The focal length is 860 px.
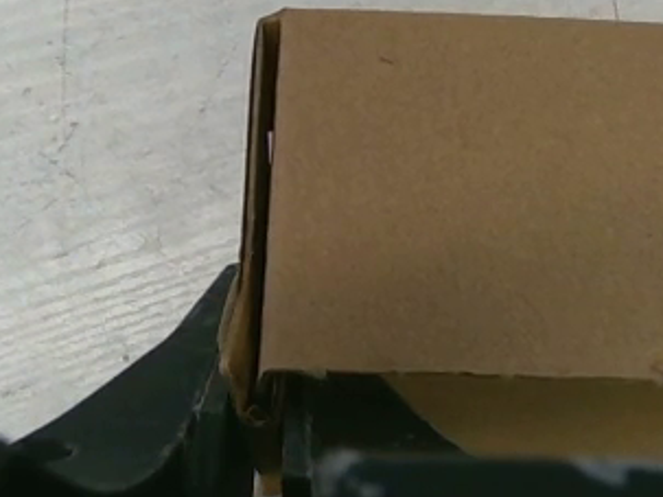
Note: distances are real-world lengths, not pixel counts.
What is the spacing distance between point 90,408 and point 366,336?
0.03 metres

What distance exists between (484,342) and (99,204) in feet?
0.38

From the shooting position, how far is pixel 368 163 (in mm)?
101

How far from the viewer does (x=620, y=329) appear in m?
0.10

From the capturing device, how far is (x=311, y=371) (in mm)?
99

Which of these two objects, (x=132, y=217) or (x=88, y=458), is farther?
(x=132, y=217)

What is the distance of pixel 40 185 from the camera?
0.621 feet

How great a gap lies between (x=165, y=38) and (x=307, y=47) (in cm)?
10.0

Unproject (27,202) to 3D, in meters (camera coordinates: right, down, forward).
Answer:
(-0.068, -0.010, 0.188)

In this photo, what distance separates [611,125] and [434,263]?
0.03 metres

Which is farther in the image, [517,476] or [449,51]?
[449,51]

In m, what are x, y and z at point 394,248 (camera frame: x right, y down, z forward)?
(0.007, 0.000, 0.100)

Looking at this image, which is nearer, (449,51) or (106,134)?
(449,51)

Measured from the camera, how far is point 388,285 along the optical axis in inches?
3.88

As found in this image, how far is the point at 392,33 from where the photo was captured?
4.22 inches

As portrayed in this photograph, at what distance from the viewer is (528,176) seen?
105 mm

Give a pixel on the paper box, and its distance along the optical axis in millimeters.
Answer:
(635, 195), 107 millimeters

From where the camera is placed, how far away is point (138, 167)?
19.2cm
